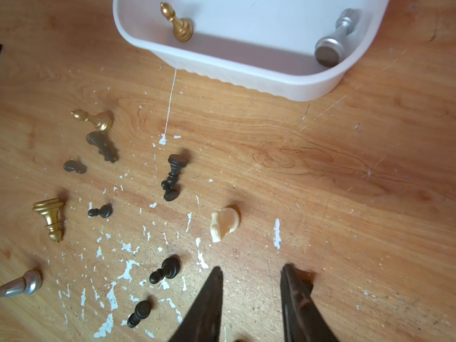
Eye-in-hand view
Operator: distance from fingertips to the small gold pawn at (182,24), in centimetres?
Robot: Roughly 26.5 centimetres.
